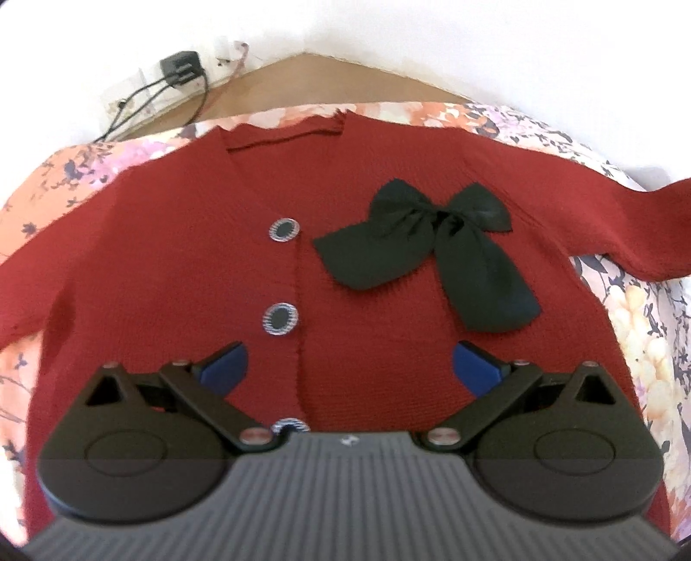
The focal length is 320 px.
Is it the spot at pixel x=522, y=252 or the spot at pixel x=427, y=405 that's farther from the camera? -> spot at pixel x=522, y=252
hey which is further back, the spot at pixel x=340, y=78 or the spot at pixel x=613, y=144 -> spot at pixel x=340, y=78
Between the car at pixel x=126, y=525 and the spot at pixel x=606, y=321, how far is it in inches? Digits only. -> no car in this image
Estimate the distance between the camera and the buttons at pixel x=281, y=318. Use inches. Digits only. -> 7.4
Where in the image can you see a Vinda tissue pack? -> not in view
